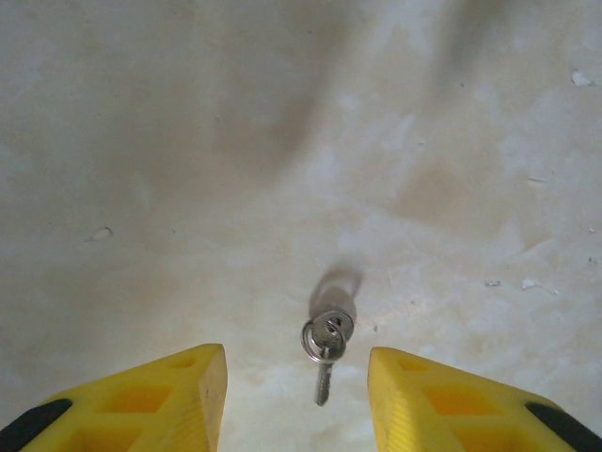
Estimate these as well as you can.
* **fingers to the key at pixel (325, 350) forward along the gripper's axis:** 2.1 cm.
